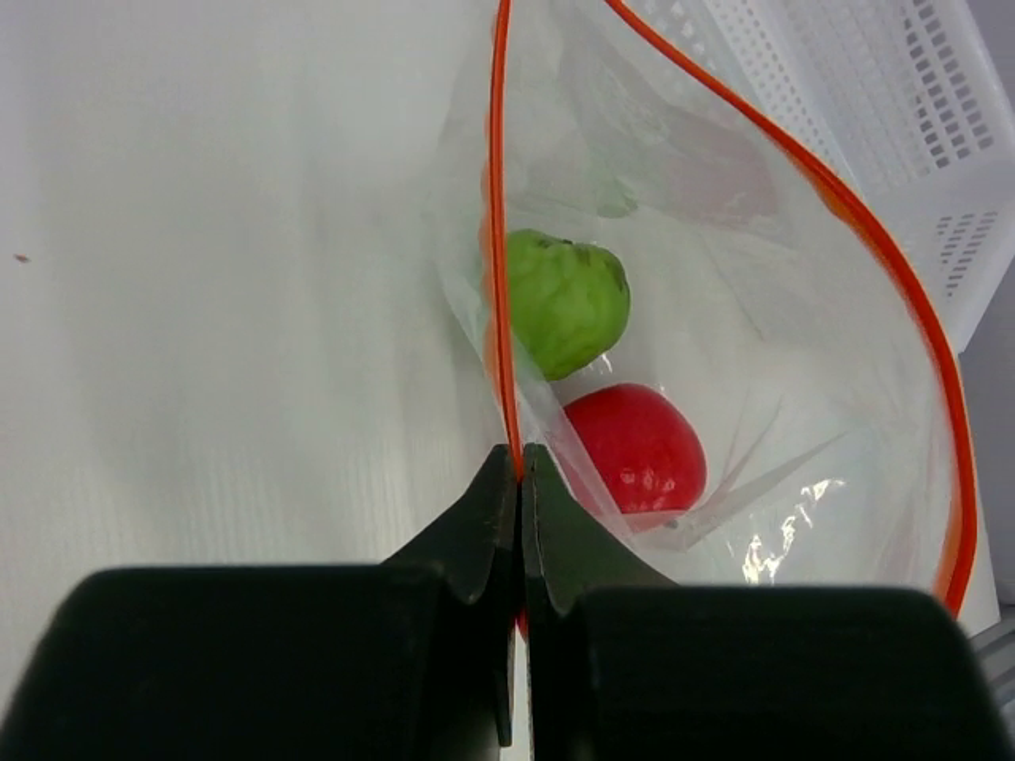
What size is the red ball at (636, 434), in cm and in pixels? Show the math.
Real span ≈ 7.1 cm
Endpoints: (609, 386), (679, 511)
Span in pixels = √((679 - 609)² + (511 - 386)²) = 143 px
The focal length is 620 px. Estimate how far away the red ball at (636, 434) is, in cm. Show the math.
Distance from the camera = focal length · real span / span in pixels = 620 · 7.1 / 143 = 30.8 cm
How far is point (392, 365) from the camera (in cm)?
30.1
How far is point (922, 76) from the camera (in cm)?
45.3
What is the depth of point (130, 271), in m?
0.250
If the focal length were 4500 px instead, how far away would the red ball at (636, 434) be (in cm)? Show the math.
Distance from the camera = focal length · real span / span in pixels = 4500 · 7.1 / 143 = 223.4 cm
